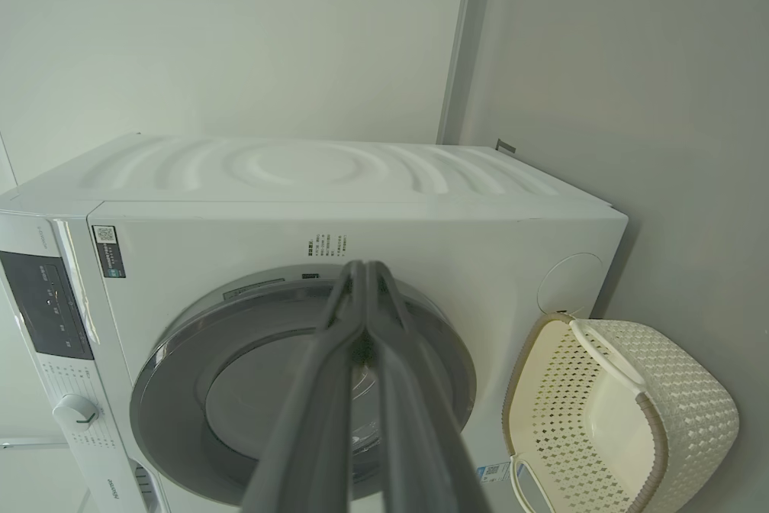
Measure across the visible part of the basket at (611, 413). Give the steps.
Real span ≈ 28.8 cm
Opposite edges: (503, 413), (737, 413)
Apparent span = 737 - 503 = 234 px
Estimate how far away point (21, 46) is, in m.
0.826
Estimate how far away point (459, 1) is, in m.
0.927
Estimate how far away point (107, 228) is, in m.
0.401
